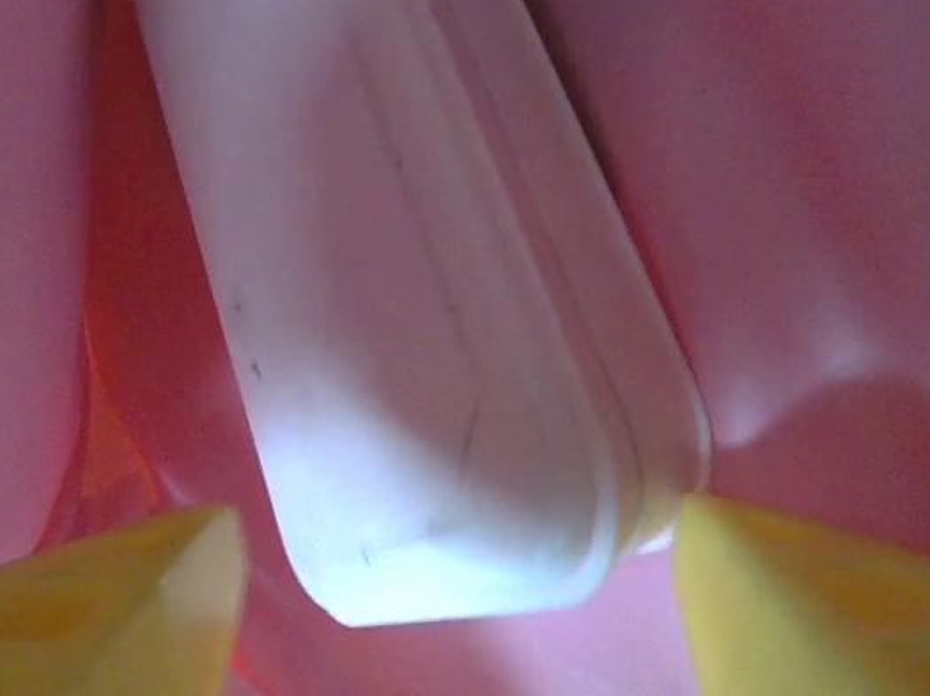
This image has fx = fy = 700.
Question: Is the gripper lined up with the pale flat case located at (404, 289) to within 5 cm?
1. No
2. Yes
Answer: 2

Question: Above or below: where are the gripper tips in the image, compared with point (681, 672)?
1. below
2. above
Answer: 2

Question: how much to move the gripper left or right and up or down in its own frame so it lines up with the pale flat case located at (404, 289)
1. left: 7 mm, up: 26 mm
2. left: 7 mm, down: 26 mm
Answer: 1

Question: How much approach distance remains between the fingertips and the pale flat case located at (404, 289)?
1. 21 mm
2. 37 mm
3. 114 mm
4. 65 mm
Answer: 1

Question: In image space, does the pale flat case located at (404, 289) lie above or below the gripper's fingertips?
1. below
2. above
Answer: 2

